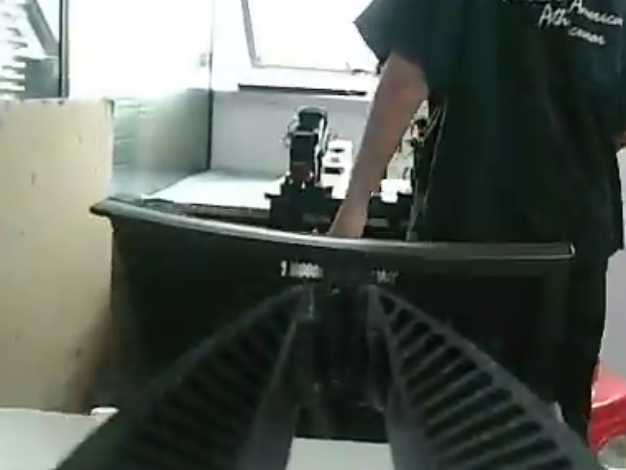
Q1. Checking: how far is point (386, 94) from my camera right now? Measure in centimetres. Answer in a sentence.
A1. In camera coordinates, point (386, 94) has a depth of 101.5 cm.

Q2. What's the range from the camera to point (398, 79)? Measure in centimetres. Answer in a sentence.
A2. Seen from the camera, point (398, 79) lies at a depth of 100.1 cm.

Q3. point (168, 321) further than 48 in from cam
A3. nope

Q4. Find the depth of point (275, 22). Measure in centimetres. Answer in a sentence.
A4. The z-distance from the camera to point (275, 22) is 223.8 cm.

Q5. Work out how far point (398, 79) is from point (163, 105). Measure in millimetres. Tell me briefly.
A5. Straight-line distance, point (398, 79) to point (163, 105): 969 mm.

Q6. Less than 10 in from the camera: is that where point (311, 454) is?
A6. nope

